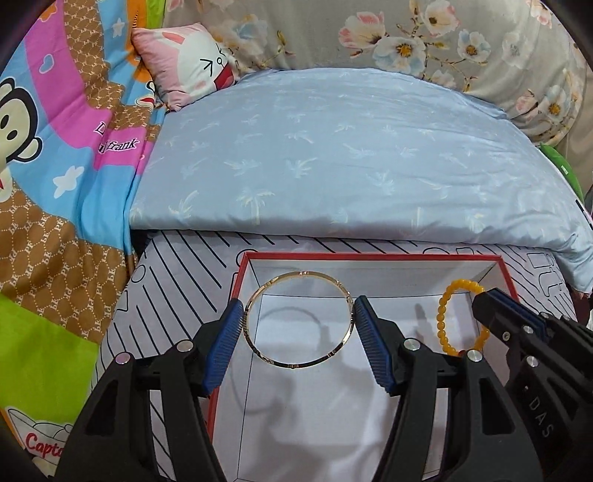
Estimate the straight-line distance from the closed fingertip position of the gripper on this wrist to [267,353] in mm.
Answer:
78

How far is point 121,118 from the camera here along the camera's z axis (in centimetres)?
34.8

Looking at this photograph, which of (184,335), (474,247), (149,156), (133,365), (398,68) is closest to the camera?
(133,365)

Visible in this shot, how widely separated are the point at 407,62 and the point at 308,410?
3.516ft

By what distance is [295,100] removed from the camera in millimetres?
483

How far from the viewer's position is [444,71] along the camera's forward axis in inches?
23.49

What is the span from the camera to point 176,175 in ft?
0.95

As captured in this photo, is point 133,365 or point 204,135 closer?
point 133,365

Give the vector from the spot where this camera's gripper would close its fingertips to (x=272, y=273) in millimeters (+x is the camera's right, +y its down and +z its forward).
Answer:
(-19, -8, 50)

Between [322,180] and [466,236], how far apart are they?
18.9cm

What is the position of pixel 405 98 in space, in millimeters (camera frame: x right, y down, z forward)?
(333, -436, 541)

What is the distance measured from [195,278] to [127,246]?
0.421 feet

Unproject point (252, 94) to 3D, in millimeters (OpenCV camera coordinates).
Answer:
(-127, -417, 545)

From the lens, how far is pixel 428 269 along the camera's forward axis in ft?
0.54

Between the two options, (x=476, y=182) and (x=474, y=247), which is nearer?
(x=474, y=247)

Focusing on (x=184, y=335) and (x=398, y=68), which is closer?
(x=184, y=335)

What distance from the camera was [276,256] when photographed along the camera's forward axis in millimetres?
166

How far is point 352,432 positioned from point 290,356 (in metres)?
0.08

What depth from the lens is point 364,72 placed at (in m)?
0.66

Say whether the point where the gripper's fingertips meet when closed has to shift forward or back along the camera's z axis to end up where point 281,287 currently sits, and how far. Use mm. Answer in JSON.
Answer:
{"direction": "forward", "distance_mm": 72}

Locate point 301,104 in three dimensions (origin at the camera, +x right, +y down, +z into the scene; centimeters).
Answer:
(1.1, -31.6, 46.0)

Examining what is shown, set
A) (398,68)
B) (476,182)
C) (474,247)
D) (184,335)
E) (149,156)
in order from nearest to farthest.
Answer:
(184,335) < (474,247) < (476,182) < (149,156) < (398,68)

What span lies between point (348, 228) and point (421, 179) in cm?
14.1

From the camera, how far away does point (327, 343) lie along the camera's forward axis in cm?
17.7

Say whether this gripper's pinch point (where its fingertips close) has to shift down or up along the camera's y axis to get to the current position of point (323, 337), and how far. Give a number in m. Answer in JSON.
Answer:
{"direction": "down", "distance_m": 0.048}

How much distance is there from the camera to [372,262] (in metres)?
0.16

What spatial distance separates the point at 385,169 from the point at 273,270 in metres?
0.21
